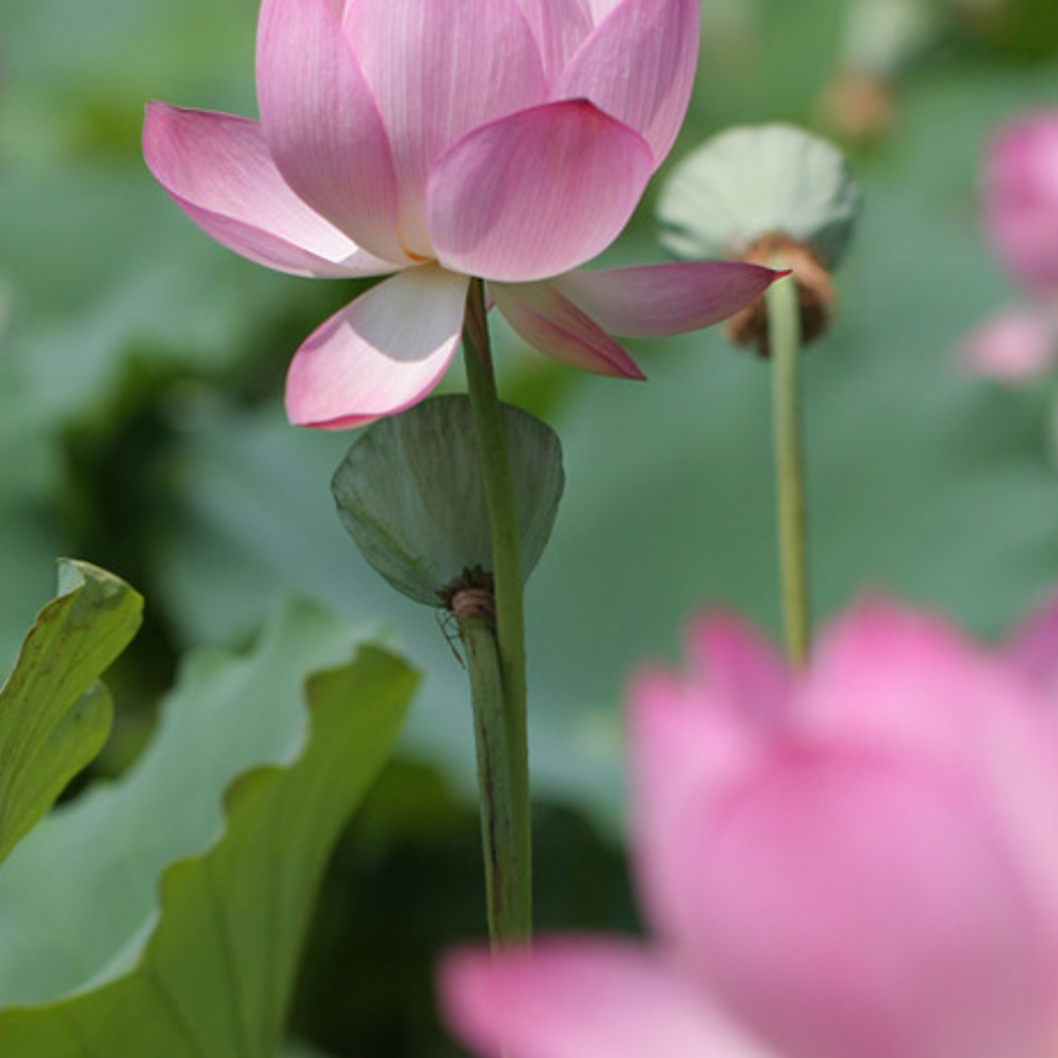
The width across the green seed pod at (442, 494) works out to 7 cm.
Straight-line distance, the green seed pod at (442, 494) to the green stem at (503, 814): 11 cm.
Seen from the camera, the pink lotus flower at (453, 138) lies at a depth of 114 cm.
